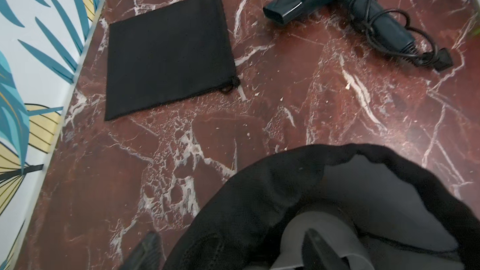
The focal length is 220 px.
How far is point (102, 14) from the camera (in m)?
0.515
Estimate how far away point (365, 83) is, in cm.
34.1
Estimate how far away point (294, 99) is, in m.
0.354
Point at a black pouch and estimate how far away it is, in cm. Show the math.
Location: (170, 62)
Opposite edges: (107, 65), (228, 36)
Span in the image = √((228 − 107)² + (65 − 36)²) = 124 px
Physical span ≈ 24.5 cm
Distance = focal length × physical span ÷ span in the image = 220 × 24.5 ÷ 124 = 43.5 cm
